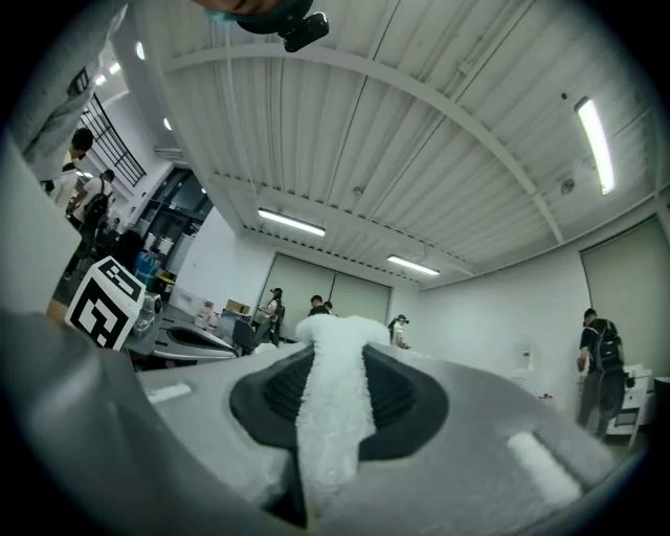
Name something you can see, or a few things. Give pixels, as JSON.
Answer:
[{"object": "towel", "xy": [333, 403]}]

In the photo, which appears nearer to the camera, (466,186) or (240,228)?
(466,186)

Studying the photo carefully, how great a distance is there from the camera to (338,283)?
14.431 ft

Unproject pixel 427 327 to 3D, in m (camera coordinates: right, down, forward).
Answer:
(2.468, 1.768, 3.878)

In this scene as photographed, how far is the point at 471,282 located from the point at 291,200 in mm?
4094

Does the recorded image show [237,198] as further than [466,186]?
Yes

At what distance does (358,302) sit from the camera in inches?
171.77

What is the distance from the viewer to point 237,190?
2.224 m

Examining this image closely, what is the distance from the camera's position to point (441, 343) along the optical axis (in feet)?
10.652

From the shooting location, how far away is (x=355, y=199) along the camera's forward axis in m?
2.187

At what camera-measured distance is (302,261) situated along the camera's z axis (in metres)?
4.338

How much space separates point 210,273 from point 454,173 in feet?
16.849

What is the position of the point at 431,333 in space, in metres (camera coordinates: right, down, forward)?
(2.480, 1.864, 3.657)

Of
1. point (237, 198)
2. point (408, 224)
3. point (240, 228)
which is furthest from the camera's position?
point (240, 228)

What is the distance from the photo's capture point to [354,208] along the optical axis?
2.370 m

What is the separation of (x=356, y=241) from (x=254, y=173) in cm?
225.3

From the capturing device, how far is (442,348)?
10.391 feet

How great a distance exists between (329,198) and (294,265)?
247.0 centimetres
